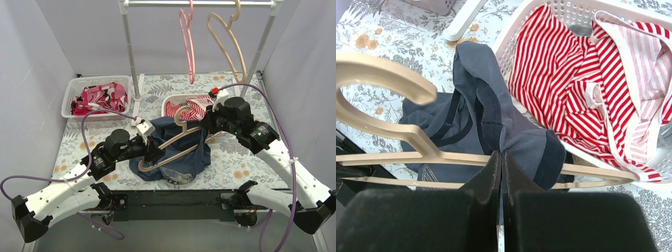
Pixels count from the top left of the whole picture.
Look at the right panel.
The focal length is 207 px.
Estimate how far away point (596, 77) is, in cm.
32.4
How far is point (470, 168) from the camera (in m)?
0.360
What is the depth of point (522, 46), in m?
0.377
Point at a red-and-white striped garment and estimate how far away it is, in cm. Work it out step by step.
Position in the image: (572, 79)
Edges: (587, 153), (602, 11)
Apparent size = √((602 - 587)² + (153 - 11)²) = 143 px
Real size ≈ 21.9 cm
Distance = focal length × real size / apparent size = 207 × 21.9 / 143 = 31.7 cm
